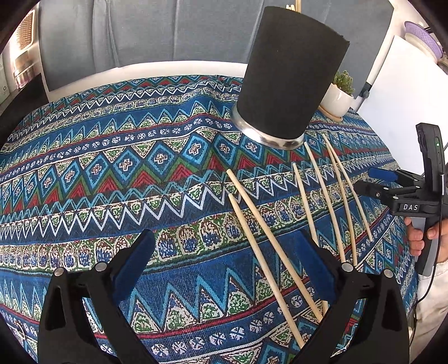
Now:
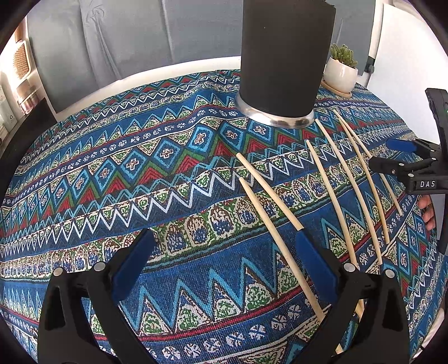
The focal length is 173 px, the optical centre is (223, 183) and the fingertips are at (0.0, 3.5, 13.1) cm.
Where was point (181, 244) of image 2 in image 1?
[172, 251]
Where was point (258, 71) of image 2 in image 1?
[261, 91]
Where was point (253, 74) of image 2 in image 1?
[254, 91]
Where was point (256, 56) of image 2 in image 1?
[261, 75]
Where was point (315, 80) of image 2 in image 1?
[313, 106]
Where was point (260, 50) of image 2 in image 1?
[268, 72]
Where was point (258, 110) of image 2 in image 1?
[251, 125]
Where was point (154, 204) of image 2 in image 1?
[147, 209]
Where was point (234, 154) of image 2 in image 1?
[225, 169]
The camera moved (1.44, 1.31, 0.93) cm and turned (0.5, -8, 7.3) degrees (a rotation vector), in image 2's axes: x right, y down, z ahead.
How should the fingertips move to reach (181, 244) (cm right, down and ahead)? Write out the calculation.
Same point in image 1: (172, 251)
Lens distortion: small
Corrected for the turn = (172, 251) rotated by (-0.5, 8, -7.3) degrees = (206, 255)
Parallax in x = 206 - 181 = 25 px
Pixels from centre = 206 - 223 = -17 px
Depth = (focal length * move right - pixels from centre * move ahead) / parallax = (173 * 1.44 - (-17) * 0.93) / 25 = (249.12 - (-15.81)) / 25 = 264.93 / 25 = 10.6 cm
Right of the camera ~ -2.8 cm
Down from the camera ~ 4.0 cm
From the fingertips = (right, down, depth) - fingertips = (-2.8, 4.0, 10.6) - (0.0, 3.5, 13.1) = (-2.8, 0.5, -2.5) cm
Between the fingers? maybe
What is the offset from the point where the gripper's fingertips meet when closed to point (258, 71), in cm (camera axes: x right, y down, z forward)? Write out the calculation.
Same point in image 1: (261, 91)
Lens distortion: too large to triangulate
Estimated depth ~ 15.6 cm
Right of the camera ~ 3.8 cm
Down from the camera ~ -12.1 cm
From the fingertips = (right, down, depth) - fingertips = (3.8, -12.1, 15.6) - (0.0, 3.5, 13.1) = (3.8, -15.6, 2.5) cm
Between the fingers? no
